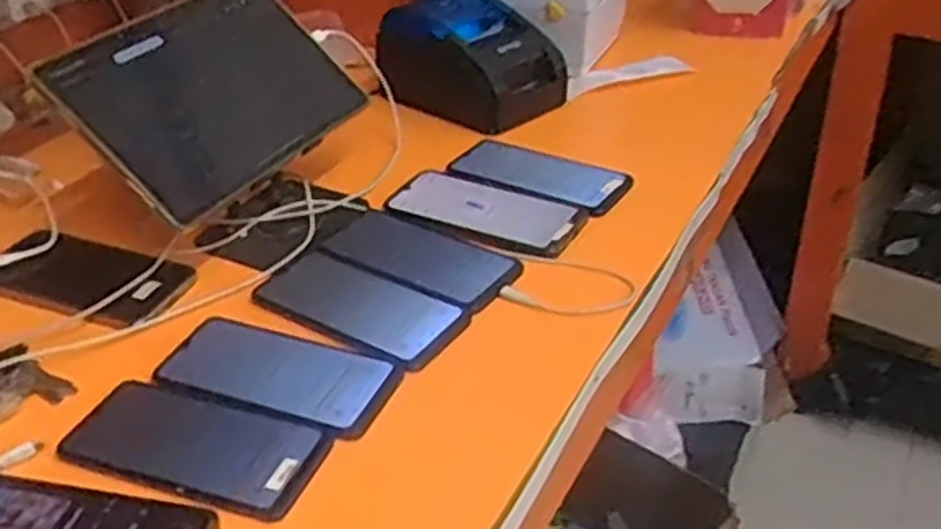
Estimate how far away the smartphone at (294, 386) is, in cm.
62.4
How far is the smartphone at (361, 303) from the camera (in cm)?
68.1
